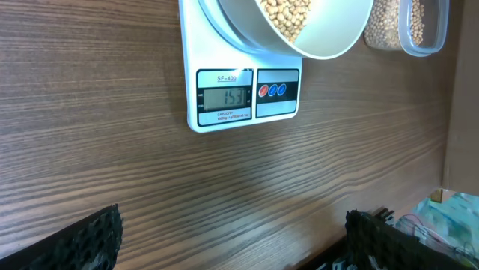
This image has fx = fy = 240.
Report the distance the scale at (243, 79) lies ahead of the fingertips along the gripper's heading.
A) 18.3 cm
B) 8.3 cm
A)

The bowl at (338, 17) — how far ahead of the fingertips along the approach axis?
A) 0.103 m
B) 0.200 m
B)

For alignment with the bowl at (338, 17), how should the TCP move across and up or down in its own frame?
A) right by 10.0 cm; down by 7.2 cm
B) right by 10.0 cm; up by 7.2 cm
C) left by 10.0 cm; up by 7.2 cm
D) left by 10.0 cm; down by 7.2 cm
B)

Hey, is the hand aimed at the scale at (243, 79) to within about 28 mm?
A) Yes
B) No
A)

